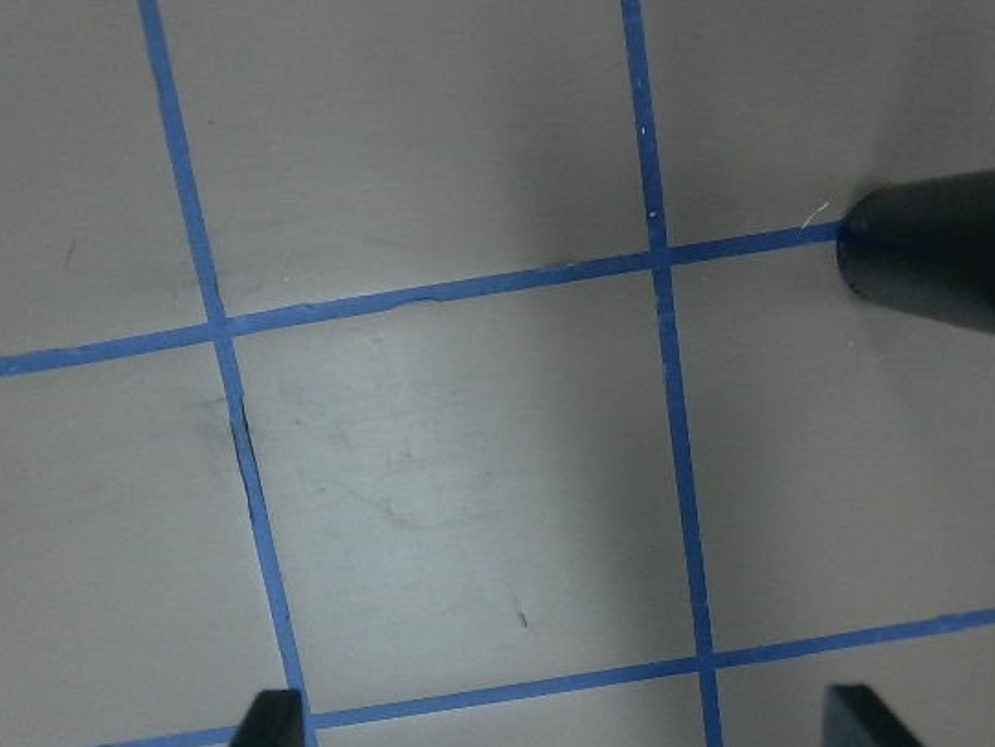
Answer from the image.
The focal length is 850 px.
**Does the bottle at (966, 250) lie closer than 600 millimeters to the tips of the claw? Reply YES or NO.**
YES

